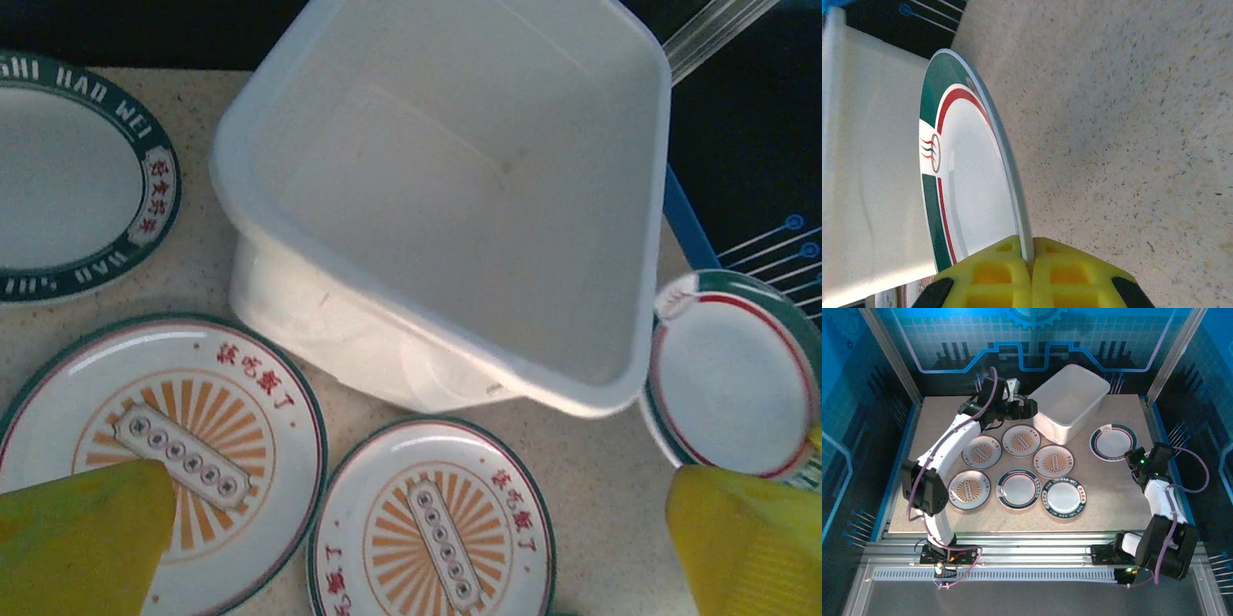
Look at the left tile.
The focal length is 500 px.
Distance from the fingertips to the bin at (463, 194): 41.6cm.
The straight-line distance between the gripper tips and the sunburst plate at (430, 519) is 29.1cm.
